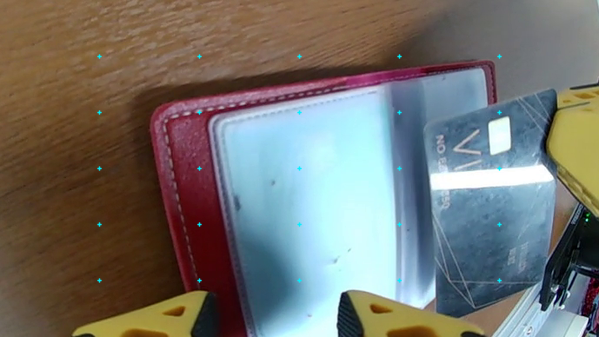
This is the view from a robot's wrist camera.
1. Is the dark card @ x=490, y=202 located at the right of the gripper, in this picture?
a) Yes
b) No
a)
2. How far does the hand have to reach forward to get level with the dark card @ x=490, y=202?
24 millimetres
